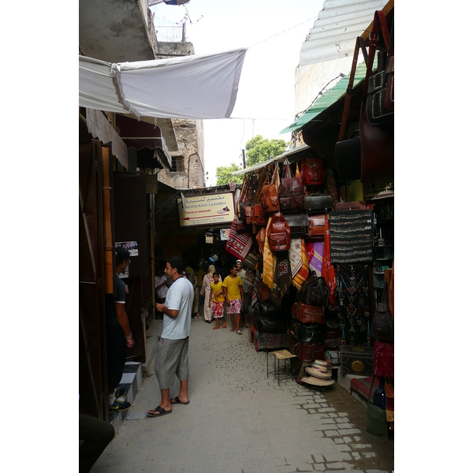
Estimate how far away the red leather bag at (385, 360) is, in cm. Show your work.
Edge pixels: (384, 342), (384, 377)
Physical size ≈ 33.1 cm
Size in pixels = 377 - 342 = 35 px
Focal length ≈ 350 px
Depth = focal length · physical size / size in pixels = 350 · 33.1 / 35 = 331.0 cm
